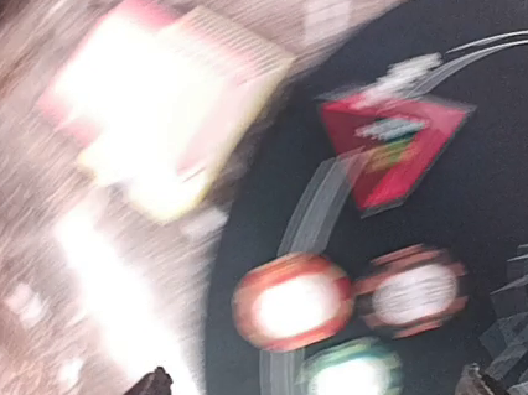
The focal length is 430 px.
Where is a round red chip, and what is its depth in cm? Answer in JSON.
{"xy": [291, 302], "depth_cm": 19.4}
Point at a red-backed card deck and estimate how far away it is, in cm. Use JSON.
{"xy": [159, 94], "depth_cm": 19.6}
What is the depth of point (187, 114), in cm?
20.0
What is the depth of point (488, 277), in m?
0.212
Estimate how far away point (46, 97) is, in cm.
22.1
